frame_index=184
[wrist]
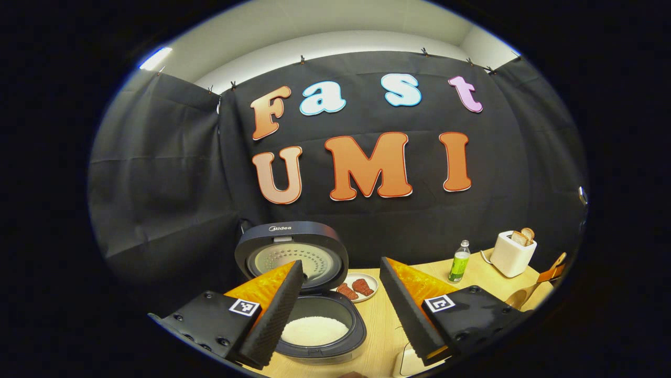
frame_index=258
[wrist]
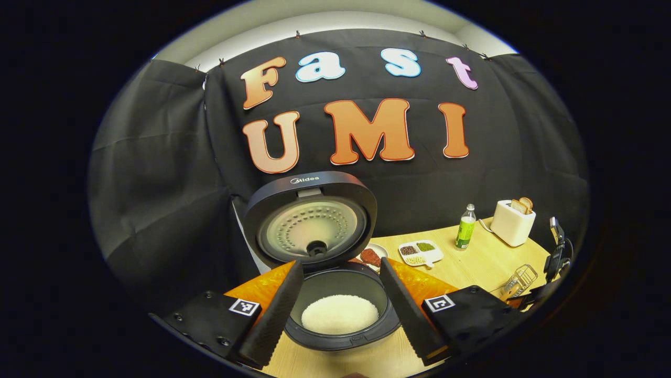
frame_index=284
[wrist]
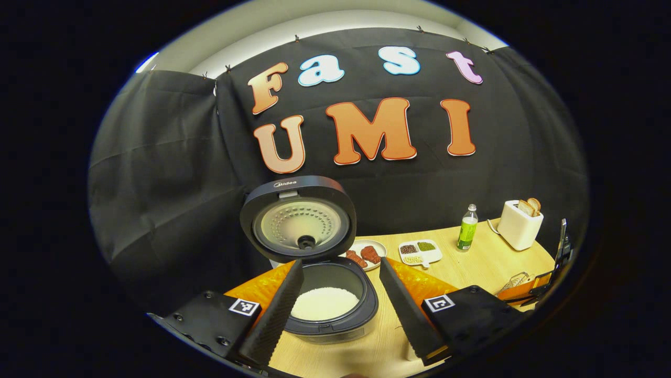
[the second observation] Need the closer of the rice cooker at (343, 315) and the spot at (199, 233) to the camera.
rice cooker at (343, 315)
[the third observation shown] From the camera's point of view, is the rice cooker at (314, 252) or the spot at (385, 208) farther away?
spot at (385, 208)
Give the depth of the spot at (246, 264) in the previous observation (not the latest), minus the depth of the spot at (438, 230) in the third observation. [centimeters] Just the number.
26.5
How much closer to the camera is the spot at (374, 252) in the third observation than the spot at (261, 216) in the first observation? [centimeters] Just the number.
34.8
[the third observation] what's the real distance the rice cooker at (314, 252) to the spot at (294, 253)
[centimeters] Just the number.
5.1
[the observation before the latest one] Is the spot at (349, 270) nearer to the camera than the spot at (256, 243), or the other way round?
spot at (256, 243)
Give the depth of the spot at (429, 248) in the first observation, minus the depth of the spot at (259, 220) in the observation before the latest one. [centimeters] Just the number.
41.8
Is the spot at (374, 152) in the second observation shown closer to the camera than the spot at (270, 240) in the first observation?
No.
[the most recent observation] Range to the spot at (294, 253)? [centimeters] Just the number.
38.6
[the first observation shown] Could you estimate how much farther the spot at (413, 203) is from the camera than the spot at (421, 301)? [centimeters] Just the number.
58.2
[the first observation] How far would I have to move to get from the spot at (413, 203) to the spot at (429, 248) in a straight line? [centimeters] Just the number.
25.7
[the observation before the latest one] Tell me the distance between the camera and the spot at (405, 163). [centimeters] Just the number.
64.0
